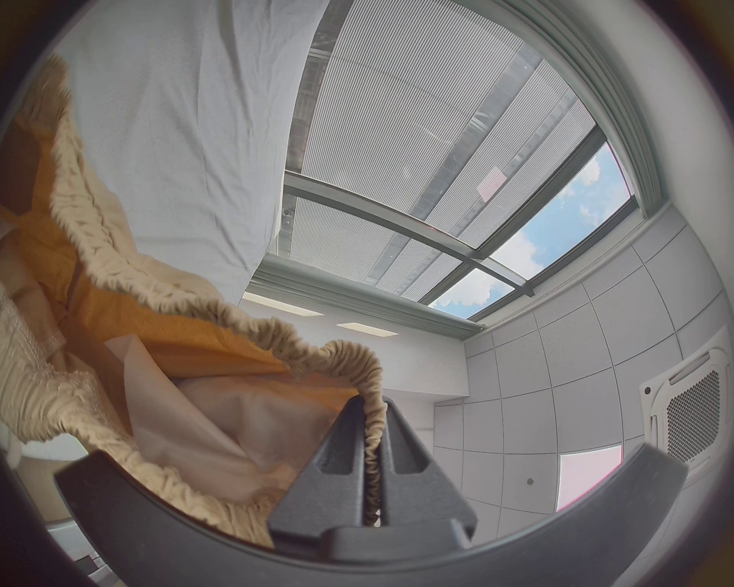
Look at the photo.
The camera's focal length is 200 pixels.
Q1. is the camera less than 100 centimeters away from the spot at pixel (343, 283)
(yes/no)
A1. no

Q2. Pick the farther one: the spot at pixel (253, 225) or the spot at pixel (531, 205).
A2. the spot at pixel (531, 205)

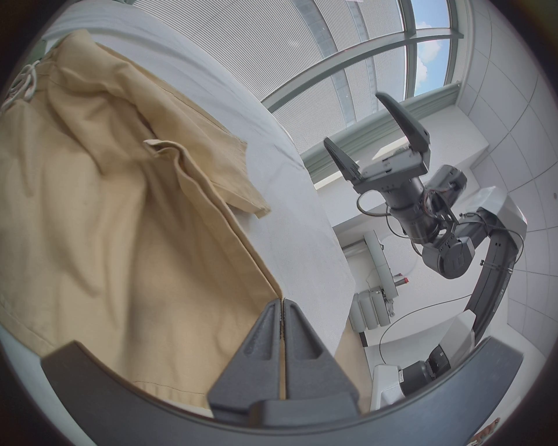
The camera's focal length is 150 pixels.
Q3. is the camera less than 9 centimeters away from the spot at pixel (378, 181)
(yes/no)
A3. no

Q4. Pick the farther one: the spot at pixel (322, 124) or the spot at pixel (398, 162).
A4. the spot at pixel (322, 124)

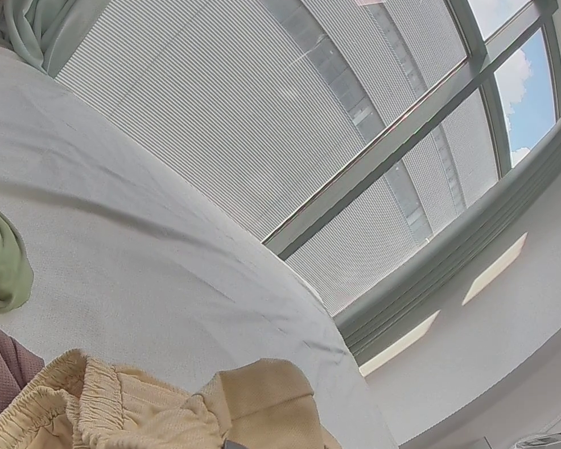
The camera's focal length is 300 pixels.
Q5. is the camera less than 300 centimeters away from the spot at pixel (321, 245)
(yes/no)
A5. yes

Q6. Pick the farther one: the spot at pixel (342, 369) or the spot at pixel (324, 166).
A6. the spot at pixel (324, 166)

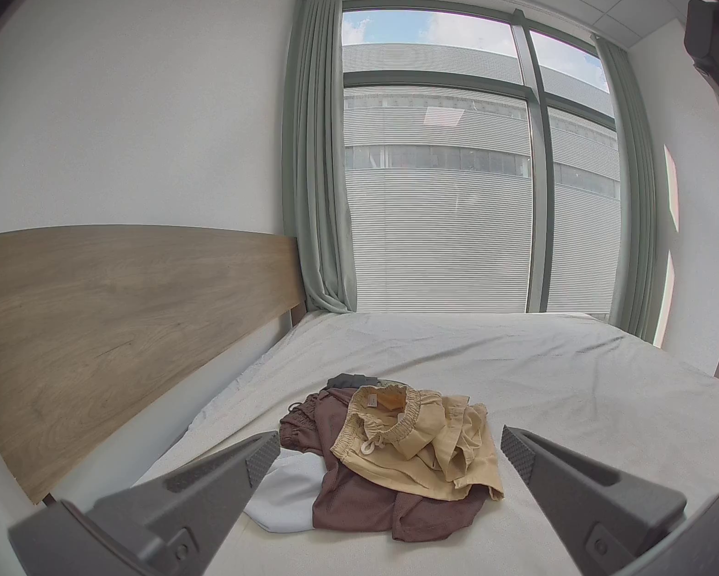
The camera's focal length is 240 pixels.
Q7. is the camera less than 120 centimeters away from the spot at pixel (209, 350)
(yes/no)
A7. yes

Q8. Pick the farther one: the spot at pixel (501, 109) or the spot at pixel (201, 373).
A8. the spot at pixel (501, 109)

